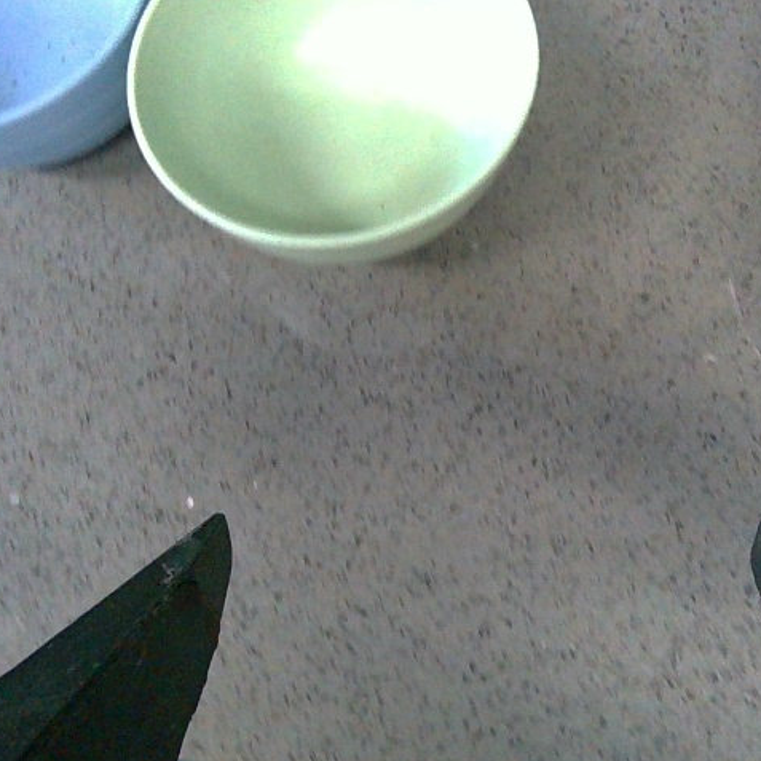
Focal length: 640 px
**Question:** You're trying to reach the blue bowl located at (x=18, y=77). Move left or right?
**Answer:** left

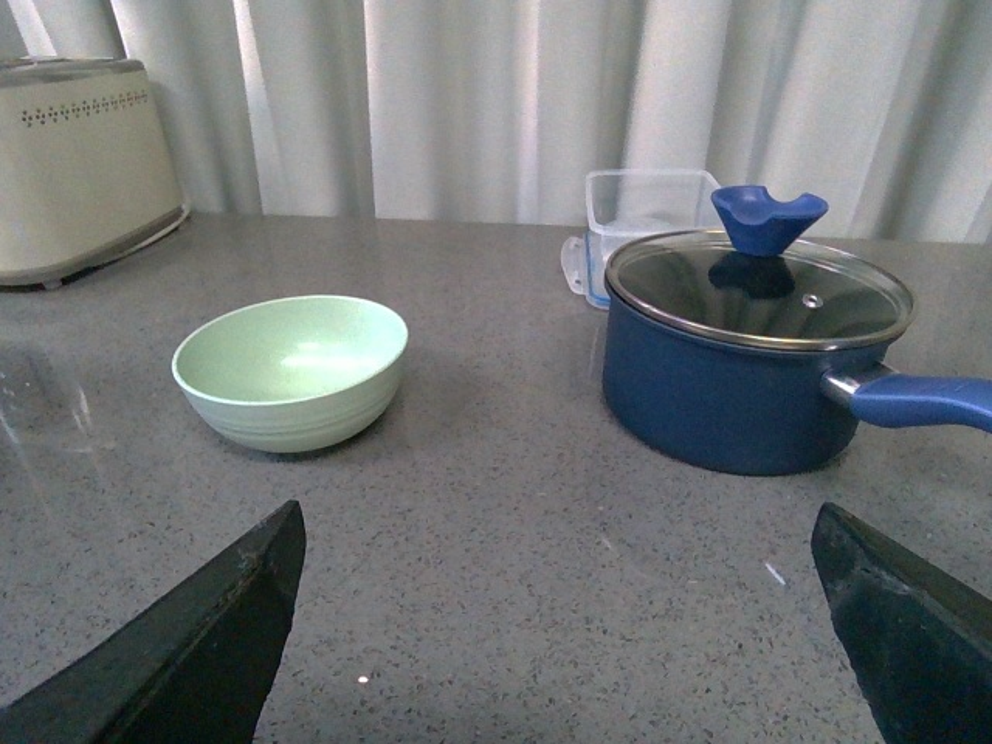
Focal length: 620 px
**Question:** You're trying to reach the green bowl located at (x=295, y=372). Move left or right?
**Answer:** left

